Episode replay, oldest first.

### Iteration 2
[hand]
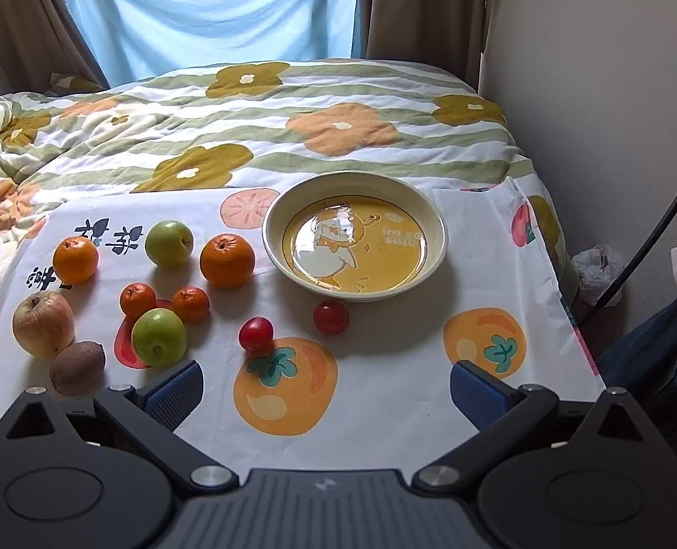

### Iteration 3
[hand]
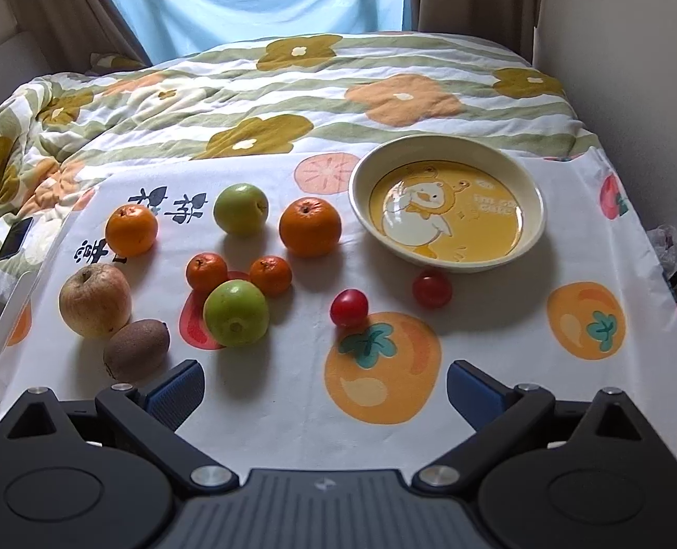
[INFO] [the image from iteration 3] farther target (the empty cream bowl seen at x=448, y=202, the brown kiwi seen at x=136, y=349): the empty cream bowl
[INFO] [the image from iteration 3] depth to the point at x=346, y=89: 0.927m
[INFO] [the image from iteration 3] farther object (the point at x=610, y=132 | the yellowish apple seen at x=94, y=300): the point at x=610, y=132
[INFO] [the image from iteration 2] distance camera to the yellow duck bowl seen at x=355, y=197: 0.481m
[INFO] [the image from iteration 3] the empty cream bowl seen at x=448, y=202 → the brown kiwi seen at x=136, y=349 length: 0.328m
